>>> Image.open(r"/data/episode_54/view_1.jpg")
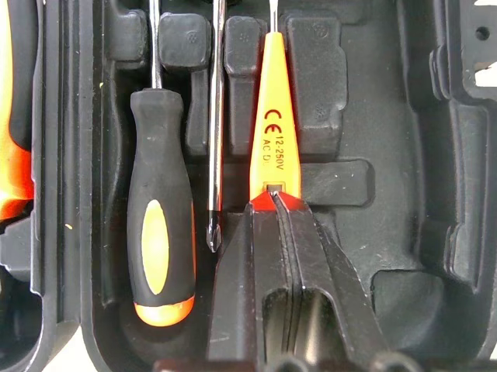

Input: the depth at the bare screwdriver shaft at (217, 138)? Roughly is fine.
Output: approximately 0.11 m
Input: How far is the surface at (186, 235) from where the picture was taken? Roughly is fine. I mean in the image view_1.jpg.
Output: approximately 0.10 m
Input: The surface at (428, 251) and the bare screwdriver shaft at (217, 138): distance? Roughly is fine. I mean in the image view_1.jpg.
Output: approximately 0.09 m
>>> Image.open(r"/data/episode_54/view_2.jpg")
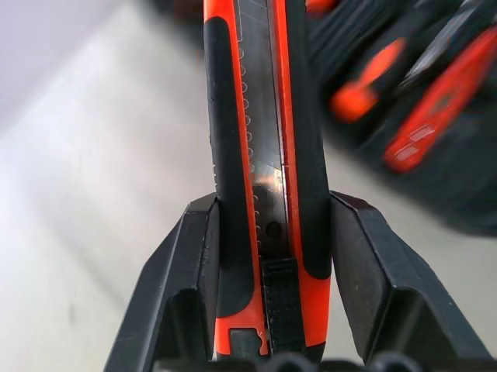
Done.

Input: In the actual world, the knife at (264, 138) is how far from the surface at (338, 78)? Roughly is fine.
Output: approximately 0.11 m
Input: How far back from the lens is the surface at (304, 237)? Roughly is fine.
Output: approximately 0.09 m
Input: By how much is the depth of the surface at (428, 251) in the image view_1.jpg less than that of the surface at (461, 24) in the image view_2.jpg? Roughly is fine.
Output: 0.07 m
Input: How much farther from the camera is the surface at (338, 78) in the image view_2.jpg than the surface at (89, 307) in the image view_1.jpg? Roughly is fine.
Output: 0.08 m
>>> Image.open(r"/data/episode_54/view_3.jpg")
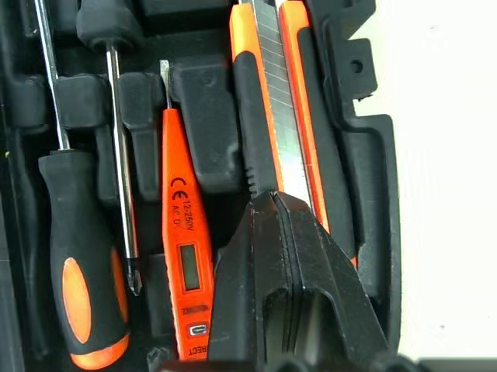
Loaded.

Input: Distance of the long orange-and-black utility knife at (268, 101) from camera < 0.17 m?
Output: yes
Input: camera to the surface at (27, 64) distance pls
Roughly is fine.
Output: approximately 0.12 m
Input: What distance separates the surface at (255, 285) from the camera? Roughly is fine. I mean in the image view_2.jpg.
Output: approximately 0.09 m
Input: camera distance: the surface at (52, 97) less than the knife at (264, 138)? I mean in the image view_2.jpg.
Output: no
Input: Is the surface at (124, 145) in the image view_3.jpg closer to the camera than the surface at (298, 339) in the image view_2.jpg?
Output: no
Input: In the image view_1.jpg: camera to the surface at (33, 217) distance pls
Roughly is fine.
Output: approximately 0.10 m
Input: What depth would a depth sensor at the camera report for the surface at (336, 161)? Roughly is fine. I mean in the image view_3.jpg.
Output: approximately 0.11 m
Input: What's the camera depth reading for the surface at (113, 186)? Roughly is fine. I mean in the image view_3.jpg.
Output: approximately 0.12 m
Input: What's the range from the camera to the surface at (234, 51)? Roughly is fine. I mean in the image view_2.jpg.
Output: approximately 0.10 m
